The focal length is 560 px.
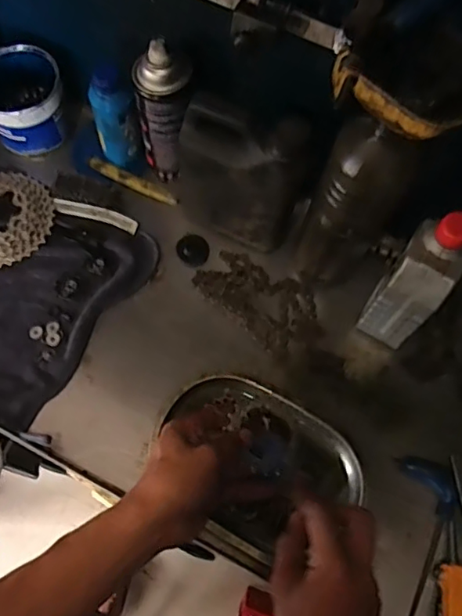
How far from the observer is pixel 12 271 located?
0.659 m

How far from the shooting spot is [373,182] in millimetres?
506

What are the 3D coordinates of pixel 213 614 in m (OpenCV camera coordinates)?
(-0.040, 0.685, 1.247)

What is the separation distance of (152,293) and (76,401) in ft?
0.496

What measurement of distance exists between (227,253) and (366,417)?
9.79 inches

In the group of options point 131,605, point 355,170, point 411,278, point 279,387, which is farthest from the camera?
point 131,605

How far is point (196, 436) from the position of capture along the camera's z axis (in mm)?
480

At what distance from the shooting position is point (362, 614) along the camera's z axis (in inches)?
16.82

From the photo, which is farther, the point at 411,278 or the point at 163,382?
the point at 163,382

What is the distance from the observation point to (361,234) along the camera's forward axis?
57.4 centimetres

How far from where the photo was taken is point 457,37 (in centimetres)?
41.1

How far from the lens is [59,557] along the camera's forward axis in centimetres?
40.1

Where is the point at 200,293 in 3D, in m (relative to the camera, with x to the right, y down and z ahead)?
(-0.036, -0.017, 0.658)

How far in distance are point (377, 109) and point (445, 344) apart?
1.113 feet

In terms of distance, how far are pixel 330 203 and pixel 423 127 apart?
0.505 feet

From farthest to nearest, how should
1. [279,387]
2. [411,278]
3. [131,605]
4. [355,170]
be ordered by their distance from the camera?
[131,605]
[279,387]
[411,278]
[355,170]

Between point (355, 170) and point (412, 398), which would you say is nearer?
point (355, 170)

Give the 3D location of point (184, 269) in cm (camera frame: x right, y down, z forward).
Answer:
(-5.6, -4.6, 66.8)

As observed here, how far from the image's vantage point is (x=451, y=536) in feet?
1.855

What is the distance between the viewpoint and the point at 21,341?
2.025 ft

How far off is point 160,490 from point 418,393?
1.077ft

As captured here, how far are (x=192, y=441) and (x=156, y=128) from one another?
1.166ft

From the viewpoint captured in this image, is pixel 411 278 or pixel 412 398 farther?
pixel 412 398
